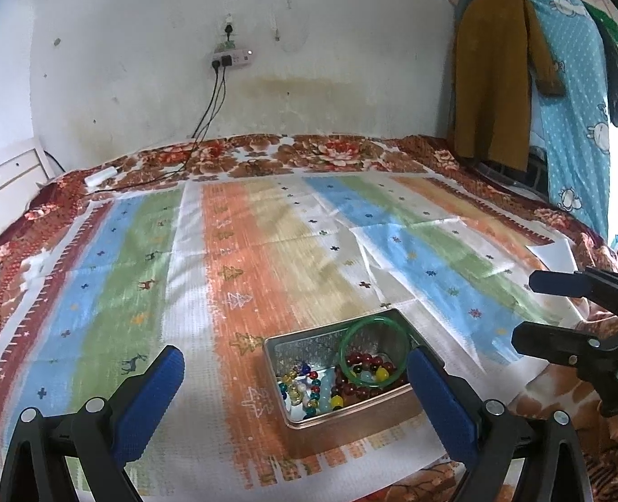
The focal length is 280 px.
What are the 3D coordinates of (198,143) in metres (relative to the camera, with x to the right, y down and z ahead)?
(-0.461, -0.462, 1.048)

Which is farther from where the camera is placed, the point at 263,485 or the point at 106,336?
the point at 106,336

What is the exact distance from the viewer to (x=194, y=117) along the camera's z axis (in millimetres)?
1004

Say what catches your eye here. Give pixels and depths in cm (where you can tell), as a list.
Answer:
- white adapter (101, 176): 84.4 cm
- metal tin (286, 349): 24.3 cm
- wall socket (235, 57): 89.2 cm
- green bangle (374, 335)
- striped cloth (245, 254): 47.8 cm
- dark red bead bracelet (360, 361)

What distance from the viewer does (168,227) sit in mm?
558

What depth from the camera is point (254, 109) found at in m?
1.067

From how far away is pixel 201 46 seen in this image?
848 mm

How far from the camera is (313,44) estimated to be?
0.980 m

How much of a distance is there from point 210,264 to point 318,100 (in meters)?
1.006

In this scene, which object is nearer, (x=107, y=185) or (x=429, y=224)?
(x=429, y=224)

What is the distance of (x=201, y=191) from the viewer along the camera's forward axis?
29.34 inches

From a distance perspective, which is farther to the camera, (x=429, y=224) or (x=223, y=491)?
(x=429, y=224)

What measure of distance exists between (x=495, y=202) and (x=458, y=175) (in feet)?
0.855

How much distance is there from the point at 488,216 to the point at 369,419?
2.657ft

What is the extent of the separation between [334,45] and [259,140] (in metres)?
0.579

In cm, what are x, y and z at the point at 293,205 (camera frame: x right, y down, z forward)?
(-3.8, -11.1, 67.3)

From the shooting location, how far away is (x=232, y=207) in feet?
2.162

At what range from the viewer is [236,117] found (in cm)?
106.4
